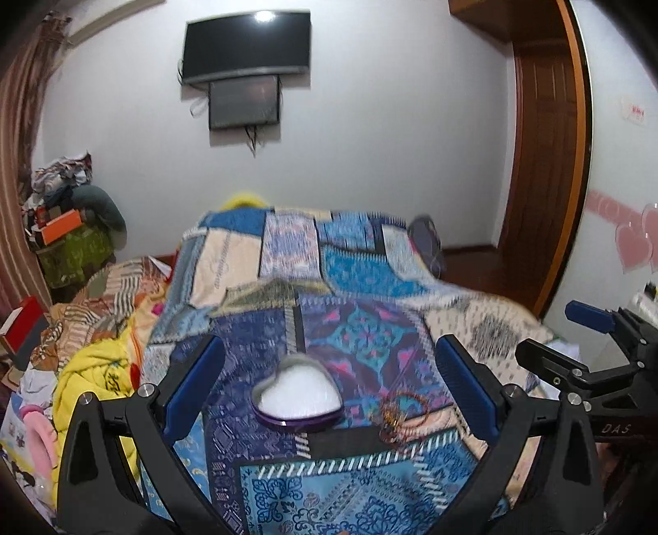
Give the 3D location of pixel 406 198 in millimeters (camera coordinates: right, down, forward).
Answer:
(520, -458, 1645)

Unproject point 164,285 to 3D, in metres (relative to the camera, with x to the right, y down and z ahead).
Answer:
(-0.492, 0.061, 0.633)

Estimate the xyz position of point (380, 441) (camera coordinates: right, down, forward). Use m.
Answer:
(0.055, 0.192, 0.223)

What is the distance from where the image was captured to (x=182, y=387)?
2.73 inches

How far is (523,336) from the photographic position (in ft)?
1.047

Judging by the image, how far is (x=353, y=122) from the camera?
1337 millimetres

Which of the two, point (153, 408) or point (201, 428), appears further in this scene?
point (201, 428)

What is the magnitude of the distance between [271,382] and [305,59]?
147.9cm

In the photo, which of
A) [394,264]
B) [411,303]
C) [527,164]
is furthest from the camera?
[527,164]

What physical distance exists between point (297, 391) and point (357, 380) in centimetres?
8.5

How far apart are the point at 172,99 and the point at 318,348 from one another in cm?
154.7

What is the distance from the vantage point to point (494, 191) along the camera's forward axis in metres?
1.786

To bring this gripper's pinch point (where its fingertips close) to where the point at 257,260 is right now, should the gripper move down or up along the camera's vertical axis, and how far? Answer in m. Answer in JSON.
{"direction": "up", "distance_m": 0.047}

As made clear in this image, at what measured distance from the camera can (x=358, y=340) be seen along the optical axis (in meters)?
0.350

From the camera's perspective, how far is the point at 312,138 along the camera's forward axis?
133.6 cm

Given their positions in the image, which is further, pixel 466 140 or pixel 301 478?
pixel 466 140

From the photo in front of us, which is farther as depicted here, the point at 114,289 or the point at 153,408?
the point at 114,289

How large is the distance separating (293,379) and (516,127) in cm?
236.9

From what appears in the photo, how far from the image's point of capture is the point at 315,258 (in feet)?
2.329

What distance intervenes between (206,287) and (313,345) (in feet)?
1.096

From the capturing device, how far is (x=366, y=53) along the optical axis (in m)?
1.126

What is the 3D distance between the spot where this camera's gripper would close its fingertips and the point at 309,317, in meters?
0.256

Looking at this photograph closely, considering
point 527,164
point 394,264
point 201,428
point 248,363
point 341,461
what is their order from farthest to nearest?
point 527,164 → point 394,264 → point 248,363 → point 201,428 → point 341,461

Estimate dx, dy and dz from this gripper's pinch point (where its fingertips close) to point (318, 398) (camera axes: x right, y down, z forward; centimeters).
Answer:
(-1.4, 11.4, 12.4)

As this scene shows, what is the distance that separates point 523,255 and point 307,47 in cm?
214.0

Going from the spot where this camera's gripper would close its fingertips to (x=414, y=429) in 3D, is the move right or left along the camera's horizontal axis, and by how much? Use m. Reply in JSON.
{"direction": "right", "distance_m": 0.097}

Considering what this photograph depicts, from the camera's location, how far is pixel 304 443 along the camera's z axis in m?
0.216
